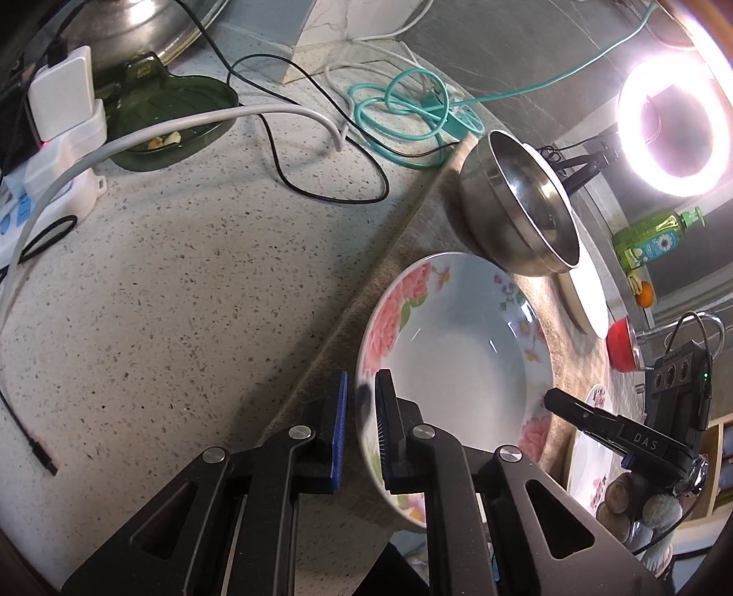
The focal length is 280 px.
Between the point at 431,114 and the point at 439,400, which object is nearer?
the point at 439,400

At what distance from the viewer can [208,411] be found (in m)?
0.137

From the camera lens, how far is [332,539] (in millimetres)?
136

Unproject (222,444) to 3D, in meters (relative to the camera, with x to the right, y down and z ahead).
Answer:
(-0.081, 0.081, 0.134)

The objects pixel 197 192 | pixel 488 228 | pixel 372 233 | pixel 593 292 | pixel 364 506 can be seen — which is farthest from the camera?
pixel 593 292

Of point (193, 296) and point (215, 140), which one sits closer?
point (193, 296)

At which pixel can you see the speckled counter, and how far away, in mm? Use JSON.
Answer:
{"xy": [183, 298], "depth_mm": 149}

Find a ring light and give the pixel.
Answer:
(674, 133)

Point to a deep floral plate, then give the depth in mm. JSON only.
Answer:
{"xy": [458, 367], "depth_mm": 182}

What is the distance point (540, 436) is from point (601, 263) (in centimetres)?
55.9

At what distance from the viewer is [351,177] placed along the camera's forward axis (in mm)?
239

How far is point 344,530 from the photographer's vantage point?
14.1 cm

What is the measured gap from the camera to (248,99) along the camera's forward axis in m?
0.216

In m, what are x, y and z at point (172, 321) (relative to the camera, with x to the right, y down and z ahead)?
(-0.114, 0.010, 0.142)

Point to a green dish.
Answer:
(162, 99)

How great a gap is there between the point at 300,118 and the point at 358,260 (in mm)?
169

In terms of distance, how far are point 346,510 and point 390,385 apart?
108mm

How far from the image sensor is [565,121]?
32.8 cm

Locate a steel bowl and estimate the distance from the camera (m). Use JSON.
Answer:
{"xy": [518, 216], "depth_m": 0.167}

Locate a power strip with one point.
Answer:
(46,184)

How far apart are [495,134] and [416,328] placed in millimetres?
191

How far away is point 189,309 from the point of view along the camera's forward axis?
0.149 m

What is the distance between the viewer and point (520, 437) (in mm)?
175
